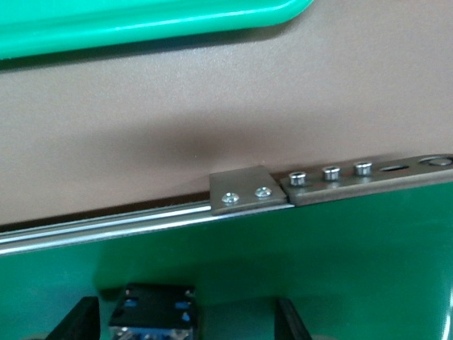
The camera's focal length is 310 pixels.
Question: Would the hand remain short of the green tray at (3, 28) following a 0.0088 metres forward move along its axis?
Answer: yep

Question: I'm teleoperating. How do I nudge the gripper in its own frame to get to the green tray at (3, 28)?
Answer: Shift 10.1 centimetres left, 14.8 centimetres up and 2.1 centimetres forward.

